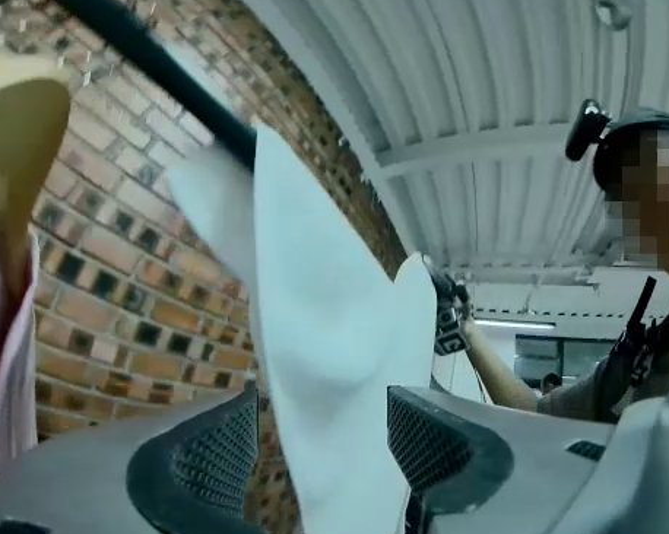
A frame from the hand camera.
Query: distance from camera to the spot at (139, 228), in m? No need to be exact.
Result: Approximately 0.36 m.
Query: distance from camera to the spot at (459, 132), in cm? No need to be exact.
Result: About 124 cm from the camera.
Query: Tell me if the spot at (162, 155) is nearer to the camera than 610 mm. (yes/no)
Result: Yes.
